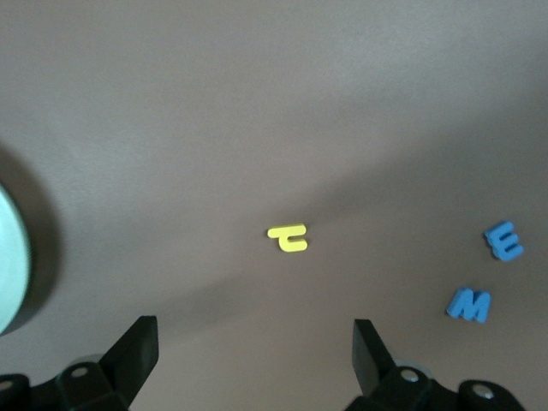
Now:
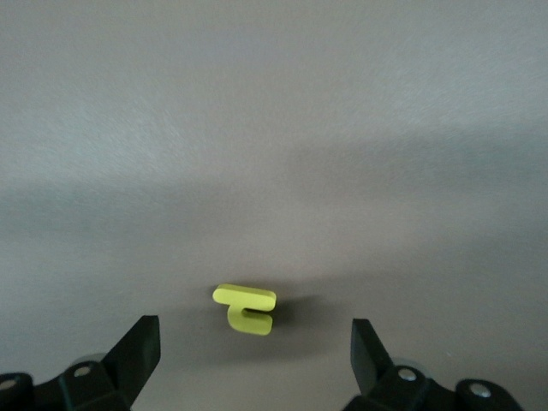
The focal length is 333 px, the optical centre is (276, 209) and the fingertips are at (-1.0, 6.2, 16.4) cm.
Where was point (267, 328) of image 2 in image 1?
[305, 245]
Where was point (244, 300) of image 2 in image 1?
[287, 232]
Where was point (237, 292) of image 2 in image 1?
[281, 228]
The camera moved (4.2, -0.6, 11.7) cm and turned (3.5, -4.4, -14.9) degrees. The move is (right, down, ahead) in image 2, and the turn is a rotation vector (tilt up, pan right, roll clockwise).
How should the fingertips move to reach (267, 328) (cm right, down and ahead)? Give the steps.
Match in image 1: (305, 245)
Lens distortion: small
Corrected for the turn = (305, 245) rotated by (-3.5, 4.4, 14.9) degrees = (318, 276)
Parallax in y = 276 - 328 = -52 px
Pixels from centre = 276 - 209 = 67 px
Depth = (focal length · move down - pixels from centre · move ahead) / parallax = (333 · (-0.6) - 67 · 11.7) / (-52) = (-199.8 - 783.9) / (-52) = -983.7 / (-52) = 18.9 cm
Right of the camera = (x - centre x) · depth / focal length = (267 - 276) · 18.9 / 333 = -0.5 cm
Down from the camera = (y - centre y) · depth / focal length = (328 - 209) · 18.9 / 333 = 6.8 cm
Offset = (right, down, depth) - fingertips = (-0.5, 6.8, 18.9) - (-1.0, 6.2, 16.4) = (0.5, 0.6, 2.5) cm
Between the fingers? no
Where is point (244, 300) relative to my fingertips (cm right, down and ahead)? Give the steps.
Match in image 1: (287, 232)
Lens distortion: small
Corrected for the turn = (287, 232) rotated by (-3.5, 4.4, 14.9) degrees = (304, 258)
Parallax in x = 304 - 244 = 60 px
Pixels from centre = 304 - 276 = 28 px
Depth = (focal length · move right - pixels from centre · move ahead) / parallax = (333 · 4.2 - 28 · 11.7) / 60 = (1398.6 - 327.6) / 60 = 1071 / 60 = 17.9 cm
Right of the camera = (x - centre x) · depth / focal length = (244 - 276) · 17.9 / 333 = -1.7 cm
Down from the camera = (y - centre y) · depth / focal length = (300 - 209) · 17.9 / 333 = 4.9 cm
Offset = (right, down, depth) - fingertips = (-1.7, 4.9, 17.9) - (-1.0, 6.2, 16.4) = (-0.7, -1.3, 1.5) cm
Between the fingers? maybe
